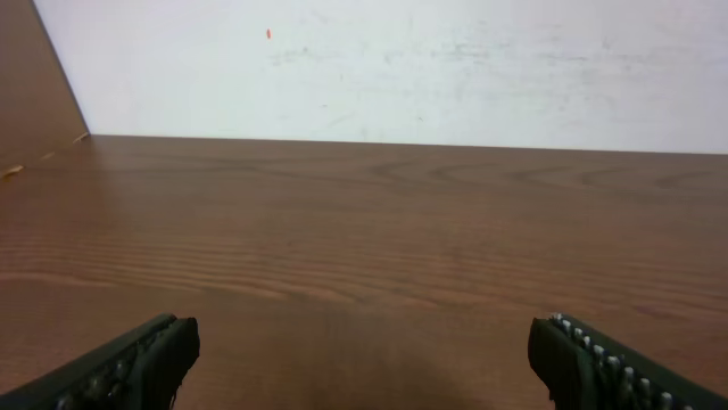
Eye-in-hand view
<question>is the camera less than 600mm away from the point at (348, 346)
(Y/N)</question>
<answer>Y</answer>
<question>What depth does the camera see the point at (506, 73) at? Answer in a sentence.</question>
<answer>Along the camera's viewing axis, the point at (506, 73) is 543mm out.</answer>
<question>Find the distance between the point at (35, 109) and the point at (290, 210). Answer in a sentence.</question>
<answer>The direct distance between the point at (35, 109) and the point at (290, 210) works out to 455mm.</answer>
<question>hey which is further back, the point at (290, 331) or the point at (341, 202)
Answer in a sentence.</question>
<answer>Between the point at (290, 331) and the point at (341, 202), the greater distance from the camera belongs to the point at (341, 202).</answer>
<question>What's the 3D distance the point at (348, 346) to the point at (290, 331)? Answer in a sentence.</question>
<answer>Taking depth into account, the point at (348, 346) and the point at (290, 331) are 49mm apart.</answer>
